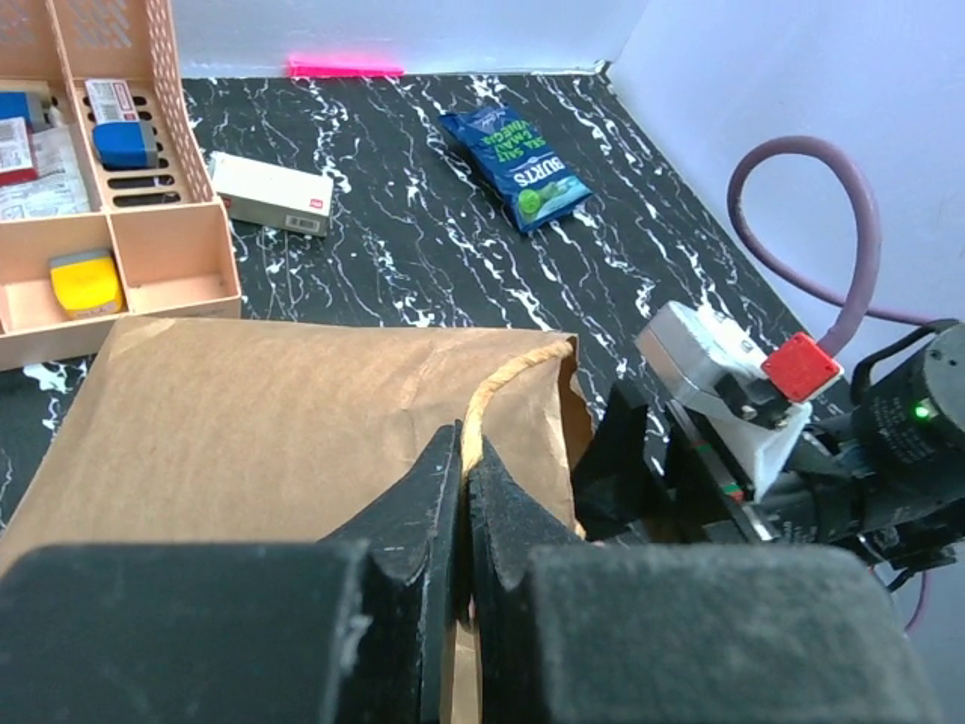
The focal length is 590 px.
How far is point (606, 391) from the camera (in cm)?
62.3
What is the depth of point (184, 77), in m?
0.665
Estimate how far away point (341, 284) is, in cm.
58.3
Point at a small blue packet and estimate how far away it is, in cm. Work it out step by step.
Position in the image: (534, 181)
Edge pixels: (480, 109), (558, 215)
Apparent span = √((558 − 480)² + (215 − 109)²) = 132 px
True span ≈ 17.2 cm
Distance from the camera = focal length × true span ÷ apparent span = 590 × 17.2 ÷ 132 = 76.9 cm
